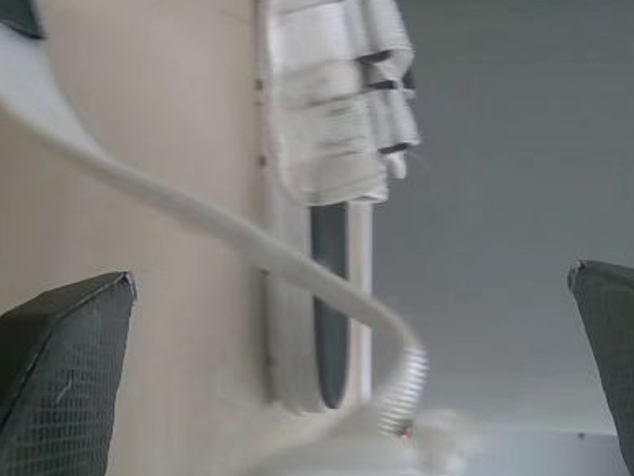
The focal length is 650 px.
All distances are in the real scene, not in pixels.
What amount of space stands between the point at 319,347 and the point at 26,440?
24.6 centimetres

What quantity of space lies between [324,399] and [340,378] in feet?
0.082

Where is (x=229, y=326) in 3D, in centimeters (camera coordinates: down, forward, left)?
(3.3, 24.3, 3.3)

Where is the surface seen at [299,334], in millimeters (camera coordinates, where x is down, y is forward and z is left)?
(44, 295, 8)

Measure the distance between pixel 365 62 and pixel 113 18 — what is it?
13.4 centimetres

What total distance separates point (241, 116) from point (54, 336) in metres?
0.187

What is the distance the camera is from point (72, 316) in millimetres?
76

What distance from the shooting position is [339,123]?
27.4 centimetres

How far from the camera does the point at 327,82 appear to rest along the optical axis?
0.882 feet

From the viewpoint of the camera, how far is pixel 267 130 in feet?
0.906

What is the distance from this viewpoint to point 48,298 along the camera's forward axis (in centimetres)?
8.0

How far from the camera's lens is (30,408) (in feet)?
0.207

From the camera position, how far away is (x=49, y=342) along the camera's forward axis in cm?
6.9

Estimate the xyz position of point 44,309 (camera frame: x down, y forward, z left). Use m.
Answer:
(0.008, 0.074, 0.031)

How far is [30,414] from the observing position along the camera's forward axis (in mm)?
63

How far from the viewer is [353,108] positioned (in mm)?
271
